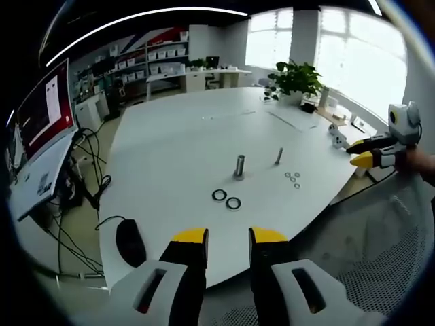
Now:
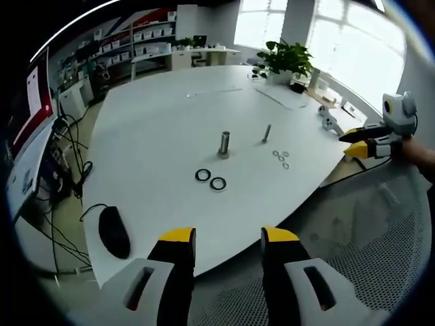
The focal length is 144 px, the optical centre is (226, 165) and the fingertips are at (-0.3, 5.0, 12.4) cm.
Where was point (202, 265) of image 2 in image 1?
[214, 278]
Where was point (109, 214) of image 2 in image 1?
[126, 226]
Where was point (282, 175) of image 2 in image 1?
[293, 195]
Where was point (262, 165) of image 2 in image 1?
[274, 186]
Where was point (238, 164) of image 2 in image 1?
[252, 185]
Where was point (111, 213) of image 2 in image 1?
[129, 225]
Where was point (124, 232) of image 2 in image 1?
[140, 243]
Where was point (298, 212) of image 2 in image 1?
[309, 230]
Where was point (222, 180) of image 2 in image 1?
[237, 200]
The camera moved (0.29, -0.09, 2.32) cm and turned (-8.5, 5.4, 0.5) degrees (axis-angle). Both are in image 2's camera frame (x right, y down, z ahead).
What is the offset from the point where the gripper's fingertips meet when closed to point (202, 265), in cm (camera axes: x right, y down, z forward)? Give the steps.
Same point in image 1: (214, 278)
Lens distortion: too large to triangulate
Estimated depth ~ 19.9 cm
Right of the camera ~ -4.0 cm
Down from the camera ~ 17.0 cm
From the fingertips = (right, down, depth) - fingertips = (-4.0, 17.0, 19.9) - (-0.3, 5.0, 12.4) = (-3.7, 12.0, 7.5) cm
Between the fingers? no
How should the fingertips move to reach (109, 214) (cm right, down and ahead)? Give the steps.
Same point in image 1: (126, 226)
Lens distortion: too large to triangulate
Estimated depth ~ 20.8 cm
Right of the camera ~ -24.0 cm
Down from the camera ~ 10.0 cm
From the fingertips = (right, down, depth) - fingertips = (-24.0, 10.0, 20.8) - (-0.3, 5.0, 12.4) = (-23.7, 5.0, 8.4) cm
Between the fingers? no
